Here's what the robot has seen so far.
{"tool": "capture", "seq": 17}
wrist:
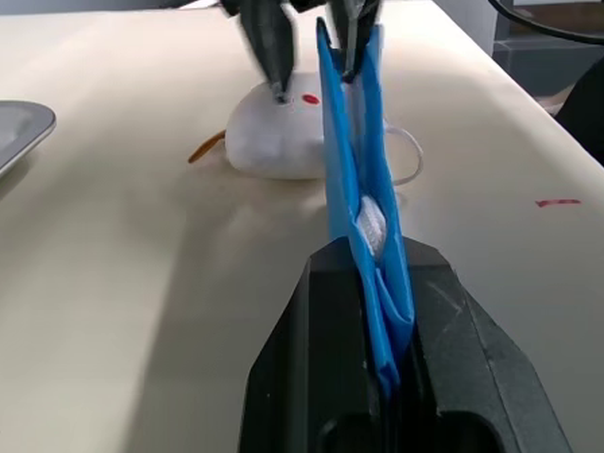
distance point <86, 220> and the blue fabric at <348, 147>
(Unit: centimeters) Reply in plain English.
The estimated distance from the blue fabric at <348, 147> to point <86, 220> is 18.0 centimetres.
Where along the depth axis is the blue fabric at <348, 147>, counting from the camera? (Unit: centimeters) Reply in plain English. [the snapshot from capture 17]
The blue fabric at <348, 147> has a depth from the camera of 10.0 centimetres.
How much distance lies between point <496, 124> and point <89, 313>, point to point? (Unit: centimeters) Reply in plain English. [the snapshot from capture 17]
Point <496, 124> and point <89, 313> are 24.2 centimetres apart.
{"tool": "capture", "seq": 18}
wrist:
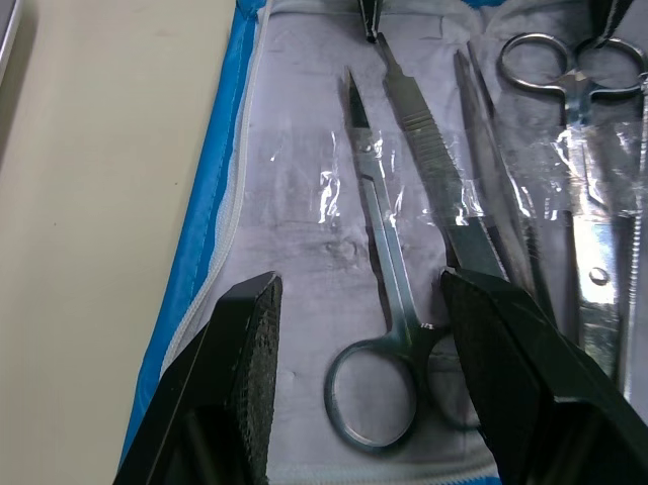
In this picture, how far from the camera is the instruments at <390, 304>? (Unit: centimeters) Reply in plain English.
The distance between the lens and the instruments at <390, 304> is 10.3 centimetres.
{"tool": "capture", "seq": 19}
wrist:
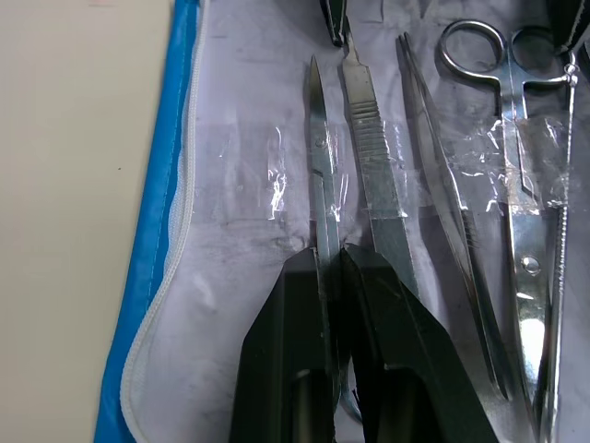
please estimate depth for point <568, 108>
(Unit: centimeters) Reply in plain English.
Relative to the camera, point <568, 108> sits at a depth of 11.4 centimetres.
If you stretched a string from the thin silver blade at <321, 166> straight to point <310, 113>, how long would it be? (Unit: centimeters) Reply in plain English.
The direct distance between the thin silver blade at <321, 166> and point <310, 113> works out to 2.0 centimetres.
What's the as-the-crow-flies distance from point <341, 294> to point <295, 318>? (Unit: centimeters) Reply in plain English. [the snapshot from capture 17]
The real-world distance between point <341, 294> and point <295, 318> is approximately 0.7 centimetres.
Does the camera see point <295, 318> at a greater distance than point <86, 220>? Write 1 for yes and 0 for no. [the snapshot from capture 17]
0
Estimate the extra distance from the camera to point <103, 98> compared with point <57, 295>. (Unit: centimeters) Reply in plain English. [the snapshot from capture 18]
The depth gap between point <57, 295> and the farther point <103, 98> is 3.4 centimetres.
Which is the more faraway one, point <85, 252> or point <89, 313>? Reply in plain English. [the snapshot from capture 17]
Between point <85, 252> and point <89, 313>, the greater distance from the camera belongs to point <85, 252>.
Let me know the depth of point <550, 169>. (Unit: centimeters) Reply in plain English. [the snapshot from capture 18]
Along the camera's viewing axis, point <550, 169> is 11.0 centimetres out.
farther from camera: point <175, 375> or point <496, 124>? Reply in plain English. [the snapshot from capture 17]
As for point <175, 375> and point <496, 124>, the farther away is point <496, 124>.
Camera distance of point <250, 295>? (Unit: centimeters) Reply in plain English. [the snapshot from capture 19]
In camera coordinates, point <250, 295> has a depth of 9.8 centimetres.
